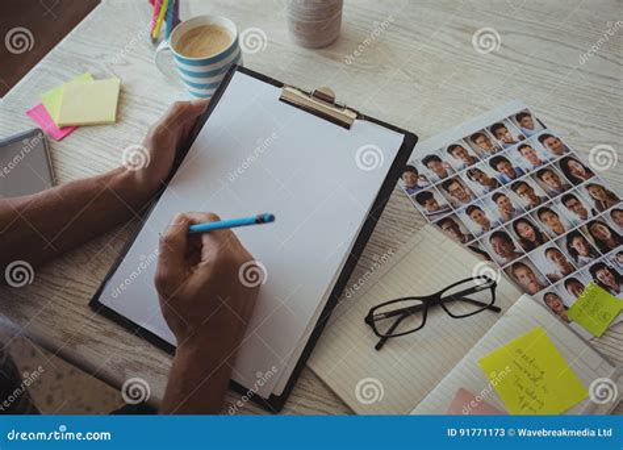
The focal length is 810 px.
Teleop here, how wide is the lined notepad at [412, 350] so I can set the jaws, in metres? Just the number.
0.132
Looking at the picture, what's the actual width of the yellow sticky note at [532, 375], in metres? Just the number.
0.076
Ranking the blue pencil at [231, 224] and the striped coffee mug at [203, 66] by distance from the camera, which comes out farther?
striped coffee mug
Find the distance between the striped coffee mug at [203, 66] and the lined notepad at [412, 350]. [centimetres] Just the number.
37.3
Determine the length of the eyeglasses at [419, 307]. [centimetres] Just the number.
12.8
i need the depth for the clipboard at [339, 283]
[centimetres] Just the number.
78.1
